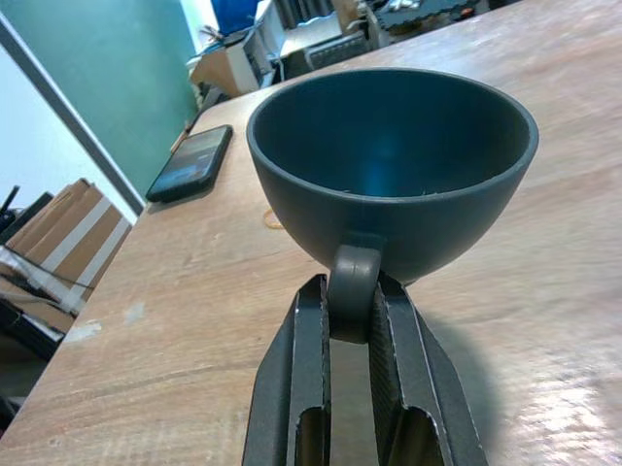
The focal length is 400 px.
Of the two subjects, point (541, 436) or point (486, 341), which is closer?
point (541, 436)

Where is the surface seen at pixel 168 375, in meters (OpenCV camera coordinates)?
(-0.084, 0.082, 0.224)

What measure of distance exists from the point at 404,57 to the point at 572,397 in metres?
0.47

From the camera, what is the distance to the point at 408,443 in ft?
0.23

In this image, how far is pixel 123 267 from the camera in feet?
1.12

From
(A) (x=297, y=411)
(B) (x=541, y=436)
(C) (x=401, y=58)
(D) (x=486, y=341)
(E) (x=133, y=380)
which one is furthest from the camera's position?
(C) (x=401, y=58)

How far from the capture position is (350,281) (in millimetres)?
91

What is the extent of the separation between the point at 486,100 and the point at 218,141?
0.39 meters

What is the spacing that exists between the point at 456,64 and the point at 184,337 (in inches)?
15.80

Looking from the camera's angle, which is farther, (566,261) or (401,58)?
(401,58)

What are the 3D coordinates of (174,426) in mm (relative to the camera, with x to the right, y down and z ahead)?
(-70, 98, 196)

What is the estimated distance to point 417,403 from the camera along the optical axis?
0.07 meters

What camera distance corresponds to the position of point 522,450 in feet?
0.46

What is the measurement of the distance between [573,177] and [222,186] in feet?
0.98

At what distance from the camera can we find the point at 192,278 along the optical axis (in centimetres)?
29.3

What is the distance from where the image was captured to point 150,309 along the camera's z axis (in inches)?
11.03

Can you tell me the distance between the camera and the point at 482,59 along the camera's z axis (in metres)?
0.43

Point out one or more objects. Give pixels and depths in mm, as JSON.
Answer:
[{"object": "phone", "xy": [192, 162], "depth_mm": 445}, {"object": "dark bowl", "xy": [392, 170], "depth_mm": 175}]
